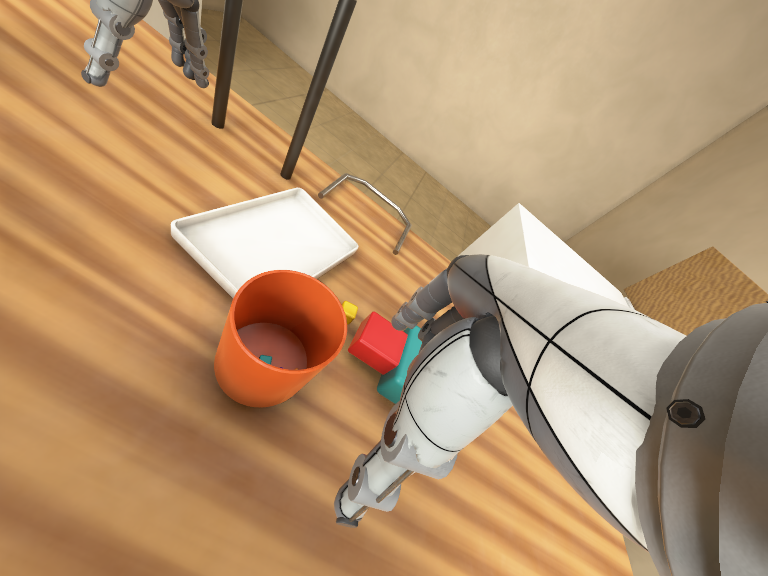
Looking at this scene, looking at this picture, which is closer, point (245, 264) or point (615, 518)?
point (615, 518)

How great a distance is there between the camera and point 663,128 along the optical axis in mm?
2306

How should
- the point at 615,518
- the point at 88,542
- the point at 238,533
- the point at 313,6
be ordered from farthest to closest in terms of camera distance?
the point at 313,6
the point at 238,533
the point at 88,542
the point at 615,518

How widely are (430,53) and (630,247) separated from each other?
242.5 cm

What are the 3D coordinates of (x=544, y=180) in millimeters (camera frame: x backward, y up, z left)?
(-2800, 1098, -1639)

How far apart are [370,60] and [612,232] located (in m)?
2.817

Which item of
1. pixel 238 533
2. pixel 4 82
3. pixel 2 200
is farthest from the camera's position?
pixel 4 82

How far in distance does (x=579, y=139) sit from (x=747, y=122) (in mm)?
1089

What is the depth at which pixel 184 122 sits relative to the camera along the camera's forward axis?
44.6 centimetres

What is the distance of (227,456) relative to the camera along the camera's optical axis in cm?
25.0

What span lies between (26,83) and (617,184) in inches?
142.39

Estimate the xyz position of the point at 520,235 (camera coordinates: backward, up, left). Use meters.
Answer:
(-0.881, 0.169, -0.439)

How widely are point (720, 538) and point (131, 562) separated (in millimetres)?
314

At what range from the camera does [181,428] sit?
0.798 ft

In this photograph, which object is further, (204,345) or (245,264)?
(245,264)

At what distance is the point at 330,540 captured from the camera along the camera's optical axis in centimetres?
25.6

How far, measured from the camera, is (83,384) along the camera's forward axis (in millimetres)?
226

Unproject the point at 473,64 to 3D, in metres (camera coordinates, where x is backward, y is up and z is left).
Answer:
(-2.412, 1.967, -0.787)

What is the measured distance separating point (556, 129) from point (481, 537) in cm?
316.6

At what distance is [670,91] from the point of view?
7.101 ft

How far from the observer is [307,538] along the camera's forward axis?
248mm

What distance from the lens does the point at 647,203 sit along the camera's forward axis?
245.0cm

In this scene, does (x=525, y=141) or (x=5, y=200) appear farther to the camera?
(x=525, y=141)
